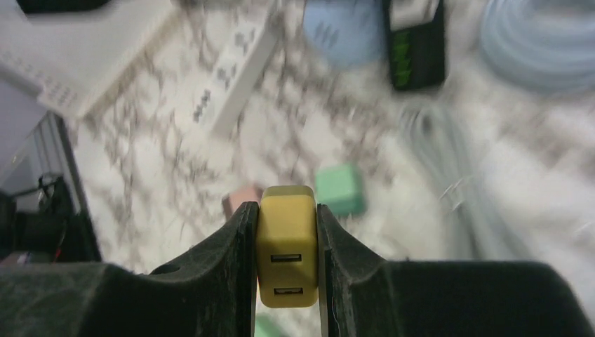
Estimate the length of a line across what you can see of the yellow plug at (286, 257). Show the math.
Real size ~ 5.6 cm
Opposite edges: (285, 186), (288, 306)
Apparent size = sqrt((288 - 285)**2 + (306 - 186)**2) = 120 px
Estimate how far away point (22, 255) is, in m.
0.49
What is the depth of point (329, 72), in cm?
35.3
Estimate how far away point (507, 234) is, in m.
0.24
